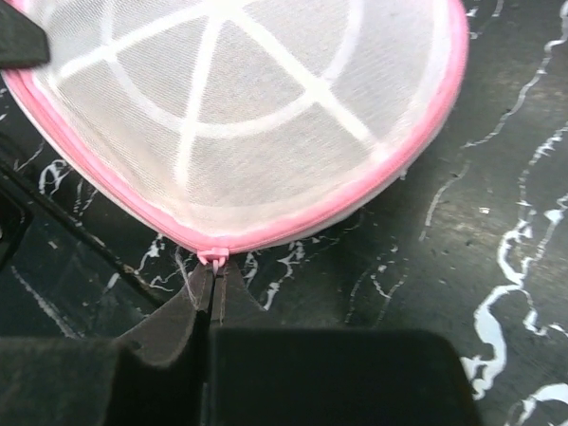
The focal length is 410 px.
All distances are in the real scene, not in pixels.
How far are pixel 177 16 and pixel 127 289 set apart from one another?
0.759 feet

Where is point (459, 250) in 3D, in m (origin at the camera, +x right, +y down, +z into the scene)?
(0.099, 0.022, 0.246)

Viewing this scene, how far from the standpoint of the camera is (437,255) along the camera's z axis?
0.817 ft

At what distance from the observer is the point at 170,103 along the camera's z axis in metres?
0.14

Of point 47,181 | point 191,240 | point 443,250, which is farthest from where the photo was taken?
point 47,181

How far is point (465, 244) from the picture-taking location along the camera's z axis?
24.6 cm

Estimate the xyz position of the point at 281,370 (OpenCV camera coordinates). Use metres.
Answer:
(0.000, 0.012, 0.032)

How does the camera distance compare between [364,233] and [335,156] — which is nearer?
[335,156]

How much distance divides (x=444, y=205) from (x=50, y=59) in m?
0.22

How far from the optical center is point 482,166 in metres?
0.25

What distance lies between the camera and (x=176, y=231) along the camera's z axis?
0.13 meters

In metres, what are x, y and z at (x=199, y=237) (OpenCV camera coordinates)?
(-0.028, 0.008, 0.131)

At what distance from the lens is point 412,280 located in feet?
0.82

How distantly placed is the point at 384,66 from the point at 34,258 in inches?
13.52

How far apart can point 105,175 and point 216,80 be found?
0.161ft

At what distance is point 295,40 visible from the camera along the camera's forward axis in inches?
5.31

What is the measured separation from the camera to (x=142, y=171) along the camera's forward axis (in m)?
0.14

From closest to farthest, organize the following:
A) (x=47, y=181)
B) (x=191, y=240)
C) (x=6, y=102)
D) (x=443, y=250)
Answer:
(x=191, y=240)
(x=443, y=250)
(x=47, y=181)
(x=6, y=102)

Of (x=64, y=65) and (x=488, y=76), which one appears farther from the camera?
(x=488, y=76)

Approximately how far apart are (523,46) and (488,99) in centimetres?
3.5

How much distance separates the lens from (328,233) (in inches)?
10.63

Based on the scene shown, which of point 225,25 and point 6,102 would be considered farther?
point 6,102
